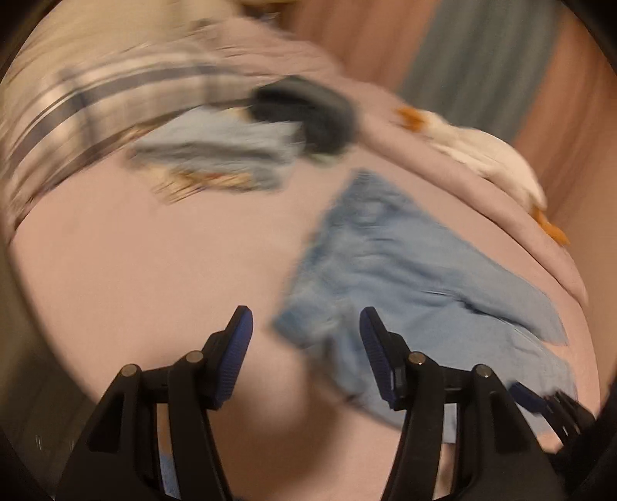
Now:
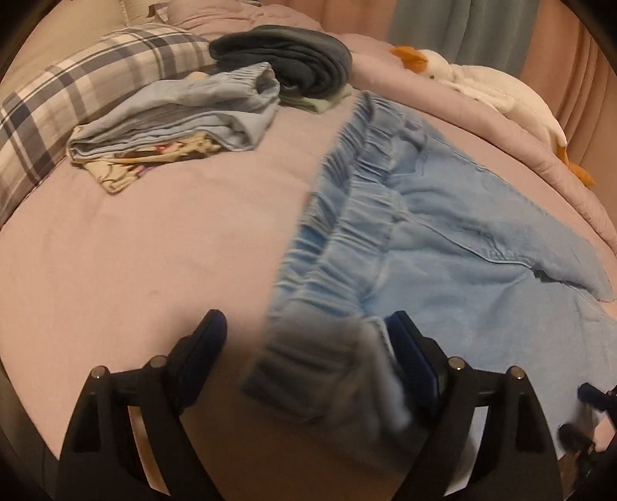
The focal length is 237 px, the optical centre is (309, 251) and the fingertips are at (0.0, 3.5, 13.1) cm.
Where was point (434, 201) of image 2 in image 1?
[392, 247]
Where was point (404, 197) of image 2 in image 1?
[371, 242]
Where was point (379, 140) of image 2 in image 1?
[364, 202]
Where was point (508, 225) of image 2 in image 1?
[447, 269]
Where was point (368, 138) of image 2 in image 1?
[357, 201]
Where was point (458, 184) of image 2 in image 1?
[416, 237]
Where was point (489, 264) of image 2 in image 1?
[421, 292]
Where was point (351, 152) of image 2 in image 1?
[342, 211]
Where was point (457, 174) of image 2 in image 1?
[418, 230]
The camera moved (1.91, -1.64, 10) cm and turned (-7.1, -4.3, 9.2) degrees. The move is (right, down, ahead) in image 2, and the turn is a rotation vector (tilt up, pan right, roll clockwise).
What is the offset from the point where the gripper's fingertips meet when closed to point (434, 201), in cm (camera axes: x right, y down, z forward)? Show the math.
Match in image 1: (392, 247)
Lens distortion: too large to triangulate
Depth by eye ≈ 16.1 cm
Right of the camera ≈ 9.5 cm
Down from the camera ≈ -3.9 cm
Offset = (right, down, depth) − fingertips = (9.5, -3.9, 16.1) − (0.0, 3.5, 13.1) = (9.5, -7.4, 3.0) cm
Is that point where the fingertips would close? no
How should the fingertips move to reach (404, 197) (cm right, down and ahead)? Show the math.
Match in image 1: (371, 242)
Lens distortion: too large to triangulate
Depth by eye ≈ 16.2 cm
Right of the camera ≈ 7.0 cm
Down from the camera ≈ -4.0 cm
Offset = (right, down, depth) − fingertips = (7.0, -4.0, 16.2) − (0.0, 3.5, 13.1) = (7.0, -7.5, 3.1) cm
Is that point where the fingertips would close? no
